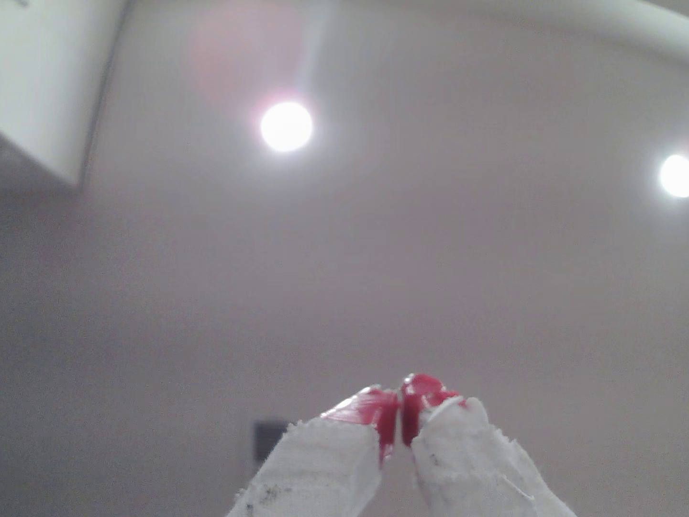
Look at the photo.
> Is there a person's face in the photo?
No, there is no face in view.
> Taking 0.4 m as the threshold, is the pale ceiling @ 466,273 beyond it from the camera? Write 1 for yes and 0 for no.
1
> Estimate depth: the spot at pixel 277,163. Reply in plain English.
The spot at pixel 277,163 sits about 0.925 m away.
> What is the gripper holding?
Nothing that I can see.
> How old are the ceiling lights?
Can't tell from a photo.
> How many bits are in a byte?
Eight bits
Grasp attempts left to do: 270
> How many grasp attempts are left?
270 grasp attempts
